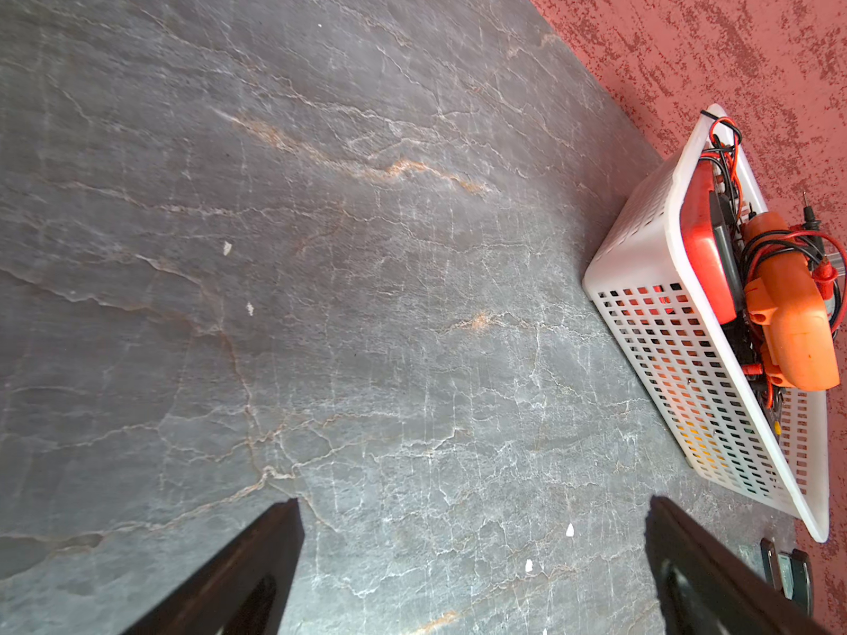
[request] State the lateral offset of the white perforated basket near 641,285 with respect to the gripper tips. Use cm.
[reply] right 13.7
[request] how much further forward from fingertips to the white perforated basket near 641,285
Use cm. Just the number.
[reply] 20.2
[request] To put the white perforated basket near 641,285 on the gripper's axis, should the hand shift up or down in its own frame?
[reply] down
